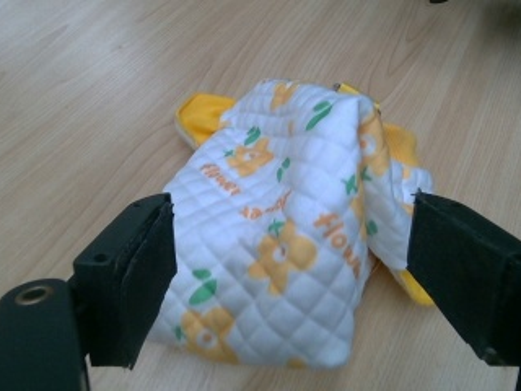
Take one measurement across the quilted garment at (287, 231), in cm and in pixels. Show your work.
True size ~ 12.9 cm
Endpoints: (258, 364), (320, 87)
Size in pixels = sqrt((320 - 258)**2 + (364 - 87)**2) = 284 px
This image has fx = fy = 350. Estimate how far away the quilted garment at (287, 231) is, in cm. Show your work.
Distance from the camera = focal length * true size / size in pixels = 350 * 12.9 / 284 = 15.9 cm
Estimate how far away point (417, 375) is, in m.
0.177
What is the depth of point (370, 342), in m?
0.185
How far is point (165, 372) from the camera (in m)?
0.179
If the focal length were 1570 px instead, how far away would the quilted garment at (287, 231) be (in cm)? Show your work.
Distance from the camera = focal length * true size / size in pixels = 1570 * 12.9 / 284 = 71.3 cm
